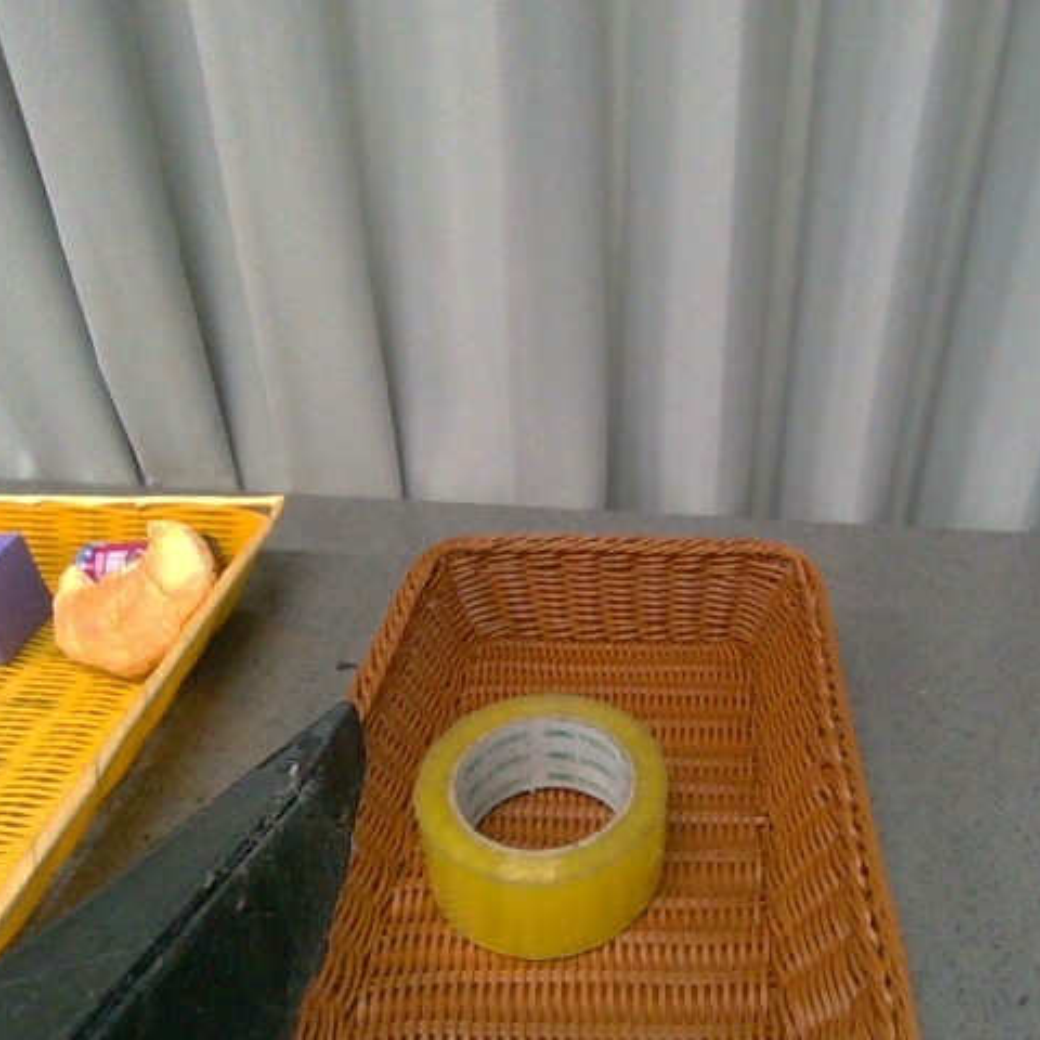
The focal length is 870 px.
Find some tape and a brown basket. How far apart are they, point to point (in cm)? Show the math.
Tape: pixel (536, 904), depth ≈ 33.8 cm
Brown basket: pixel (768, 937), depth ≈ 37.1 cm
Offset in the image plane ≈ 10.1 cm
Depth offset = 37.1 − 33.8 = 3.3 cm
Distance = √(offset in the image plane² + depth offset²) = √(10.1² + 3.3²) = 10.6 cm
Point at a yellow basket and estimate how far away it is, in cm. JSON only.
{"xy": [40, 735], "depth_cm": 47.6}
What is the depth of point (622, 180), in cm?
60.6
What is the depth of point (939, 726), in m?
0.50
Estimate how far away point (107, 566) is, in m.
0.54
